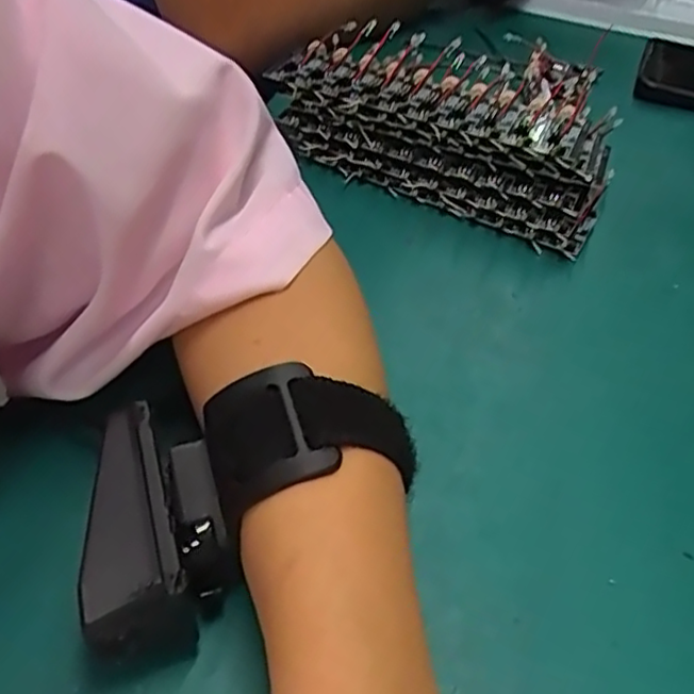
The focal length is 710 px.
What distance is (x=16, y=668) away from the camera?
0.199 m

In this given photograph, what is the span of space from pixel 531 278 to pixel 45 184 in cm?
22.9

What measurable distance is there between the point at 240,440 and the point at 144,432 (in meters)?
0.043

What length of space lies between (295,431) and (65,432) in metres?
0.112

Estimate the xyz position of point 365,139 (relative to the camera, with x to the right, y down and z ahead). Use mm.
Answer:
(10, -107, 363)

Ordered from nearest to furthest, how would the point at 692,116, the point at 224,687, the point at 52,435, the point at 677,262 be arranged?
the point at 224,687
the point at 52,435
the point at 677,262
the point at 692,116

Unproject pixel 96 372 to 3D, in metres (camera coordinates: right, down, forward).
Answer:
(-0.081, 0.008, 0.227)

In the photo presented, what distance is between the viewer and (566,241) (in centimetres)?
33.2

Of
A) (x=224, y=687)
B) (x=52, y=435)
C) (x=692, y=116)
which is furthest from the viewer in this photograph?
(x=692, y=116)

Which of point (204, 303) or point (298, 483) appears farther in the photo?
point (204, 303)

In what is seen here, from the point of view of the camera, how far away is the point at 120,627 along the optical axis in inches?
6.96

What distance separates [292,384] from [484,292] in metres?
0.171

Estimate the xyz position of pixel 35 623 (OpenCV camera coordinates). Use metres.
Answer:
(-0.091, 0.081, 0.206)

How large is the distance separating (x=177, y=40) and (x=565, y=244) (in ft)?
0.658

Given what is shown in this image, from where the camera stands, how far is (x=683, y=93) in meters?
0.441

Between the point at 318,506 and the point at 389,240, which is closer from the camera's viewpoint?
the point at 318,506

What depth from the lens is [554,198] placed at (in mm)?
340

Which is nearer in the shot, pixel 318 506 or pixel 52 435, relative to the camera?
pixel 318 506

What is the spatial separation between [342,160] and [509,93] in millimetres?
91

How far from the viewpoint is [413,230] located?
357 millimetres

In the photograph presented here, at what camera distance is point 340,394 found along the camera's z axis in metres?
0.190

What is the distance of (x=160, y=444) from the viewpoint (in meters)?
0.208

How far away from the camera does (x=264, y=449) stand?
179 millimetres
